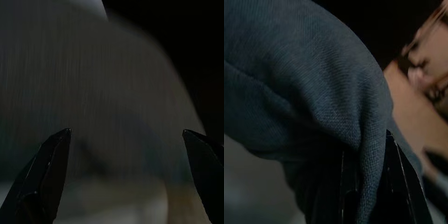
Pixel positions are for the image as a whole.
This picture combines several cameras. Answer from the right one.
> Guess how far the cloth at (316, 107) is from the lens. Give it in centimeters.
7.2 cm
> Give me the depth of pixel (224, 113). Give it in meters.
0.092 m
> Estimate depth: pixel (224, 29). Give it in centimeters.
7.9 cm
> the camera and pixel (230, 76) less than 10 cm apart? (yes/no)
Yes
